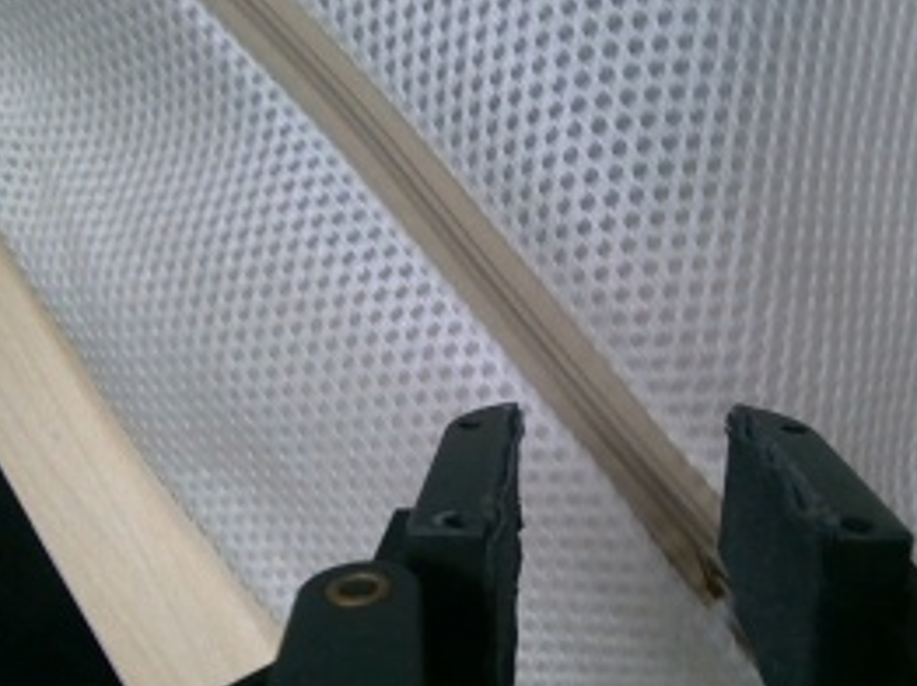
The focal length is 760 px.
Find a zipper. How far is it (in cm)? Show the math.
Pixel: (456, 253)
Edge pixels: (460, 291), (511, 248)
Apparent size = √((511 − 460)² + (291 − 248)²) = 67 px
Actual size ≈ 1.2 cm
Distance = focal length × actual size / apparent size = 760 × 1.2 / 67 = 13.6 cm
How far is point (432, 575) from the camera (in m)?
0.073
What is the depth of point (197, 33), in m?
0.165
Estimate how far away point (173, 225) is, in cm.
17.3
